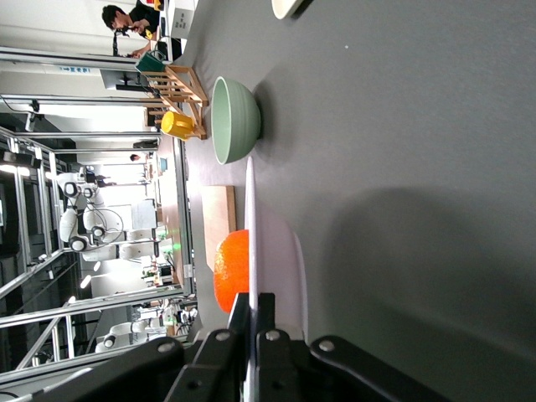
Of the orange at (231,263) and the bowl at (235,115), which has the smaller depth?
The orange
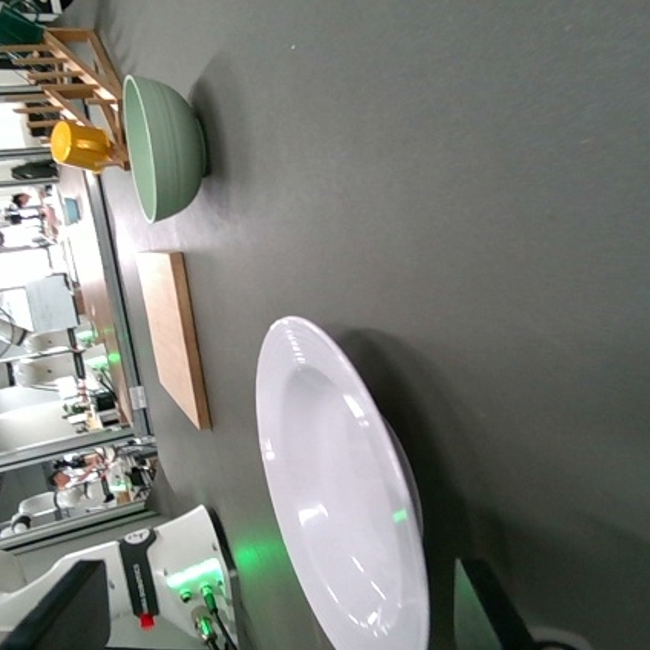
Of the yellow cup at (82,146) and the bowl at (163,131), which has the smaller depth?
The bowl
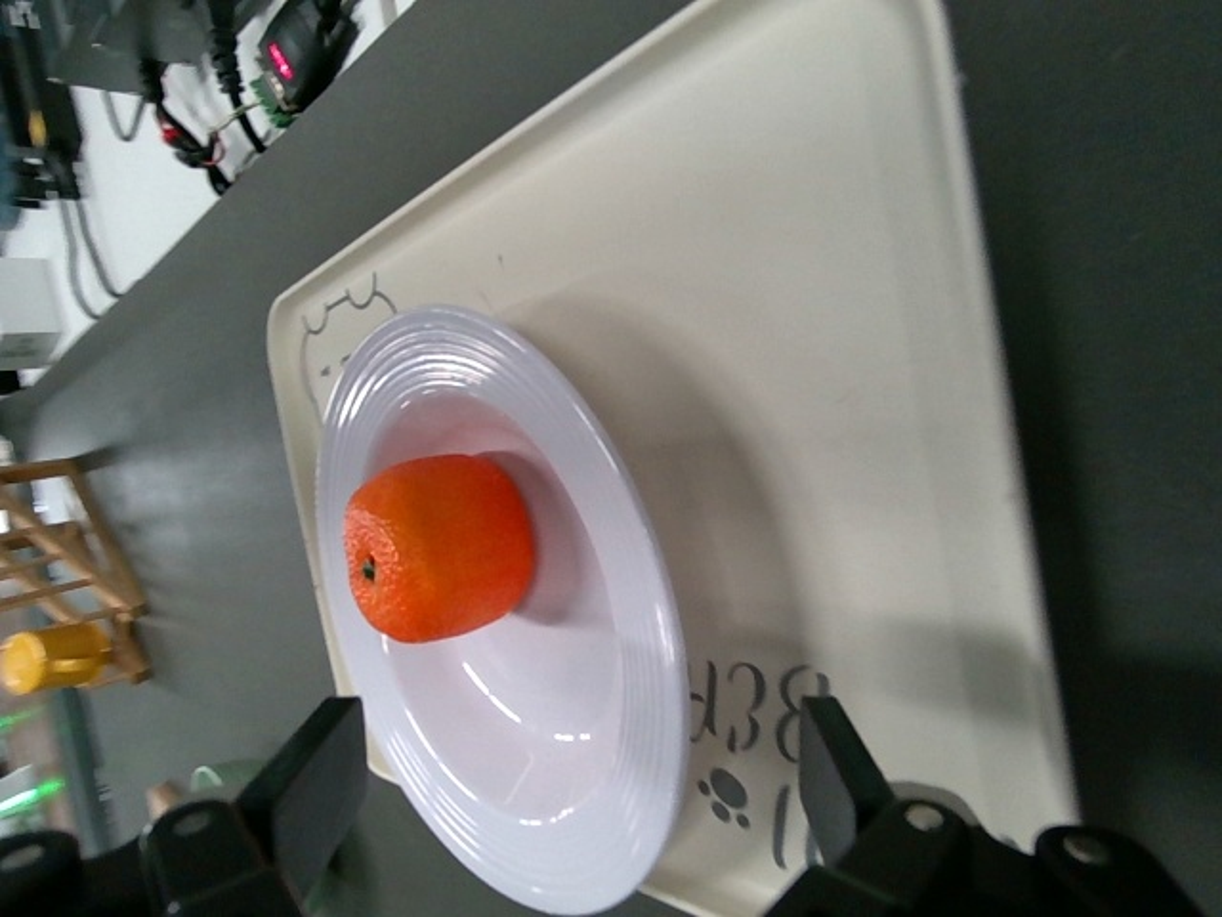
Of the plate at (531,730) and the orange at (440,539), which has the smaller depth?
The orange
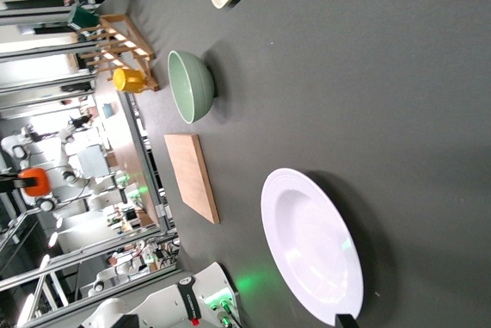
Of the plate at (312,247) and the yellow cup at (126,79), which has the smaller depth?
The plate
